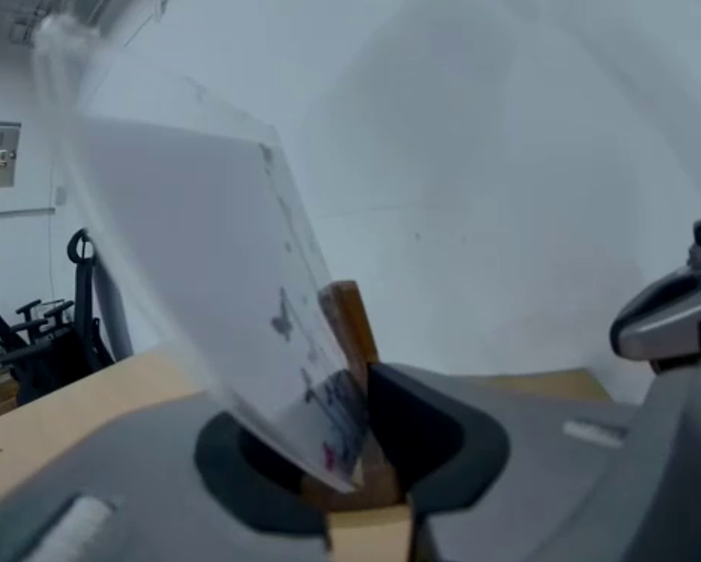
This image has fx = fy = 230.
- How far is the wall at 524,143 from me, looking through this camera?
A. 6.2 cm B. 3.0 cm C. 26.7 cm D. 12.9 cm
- C
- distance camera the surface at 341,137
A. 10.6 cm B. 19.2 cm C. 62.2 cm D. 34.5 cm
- D
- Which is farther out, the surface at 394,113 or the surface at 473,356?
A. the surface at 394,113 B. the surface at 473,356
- B
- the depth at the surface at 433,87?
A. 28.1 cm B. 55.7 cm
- A
